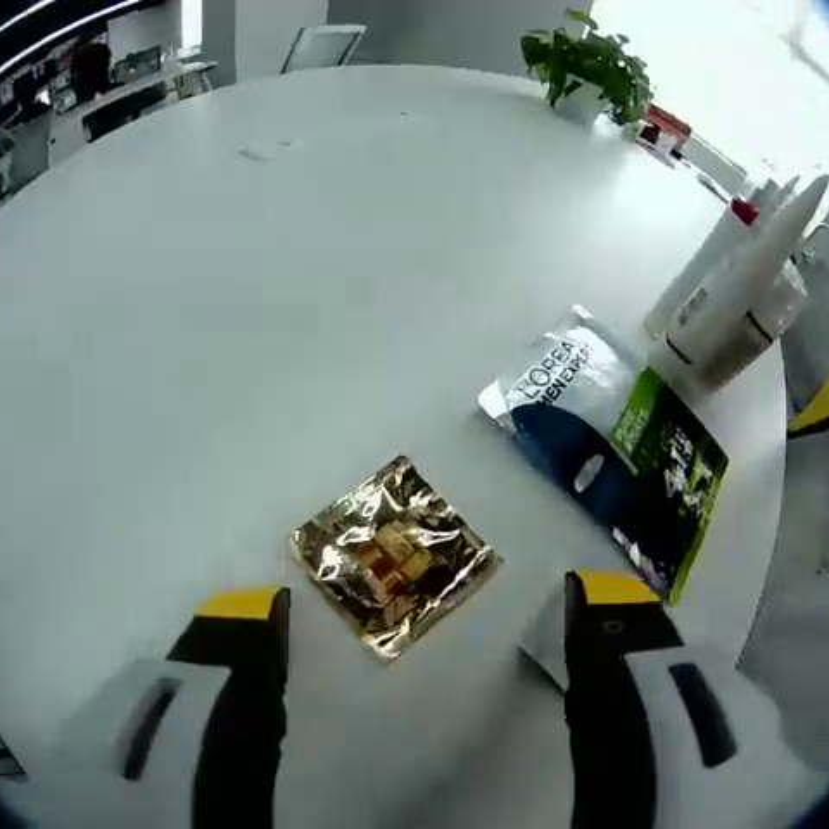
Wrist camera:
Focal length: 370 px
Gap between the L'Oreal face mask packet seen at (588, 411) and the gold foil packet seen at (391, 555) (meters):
0.045 m
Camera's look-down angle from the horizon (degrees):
61°
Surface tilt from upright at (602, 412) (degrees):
89°
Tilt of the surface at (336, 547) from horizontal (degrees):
0°
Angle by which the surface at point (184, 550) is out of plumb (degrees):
90°
